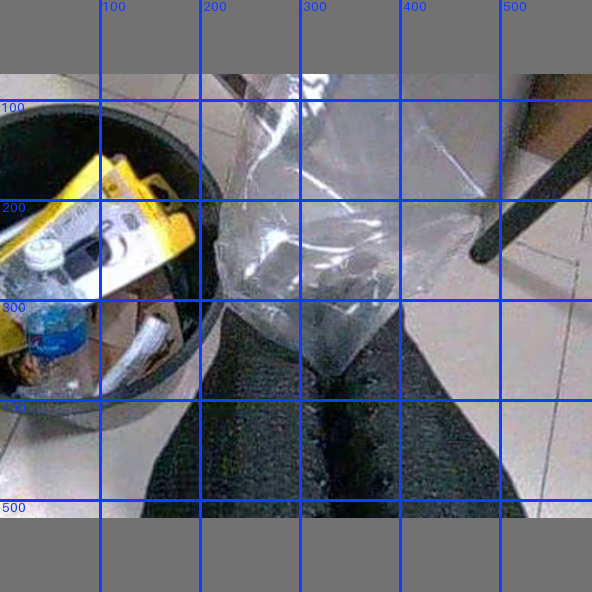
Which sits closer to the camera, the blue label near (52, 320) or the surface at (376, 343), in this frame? the surface at (376, 343)
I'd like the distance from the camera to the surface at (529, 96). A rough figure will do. 901 mm
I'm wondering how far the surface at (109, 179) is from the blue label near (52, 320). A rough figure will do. 122 mm
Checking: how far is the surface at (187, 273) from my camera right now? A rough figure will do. 587 mm
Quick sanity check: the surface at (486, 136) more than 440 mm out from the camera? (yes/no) yes
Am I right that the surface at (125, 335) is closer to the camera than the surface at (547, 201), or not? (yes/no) yes
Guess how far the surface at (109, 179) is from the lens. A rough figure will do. 529 mm
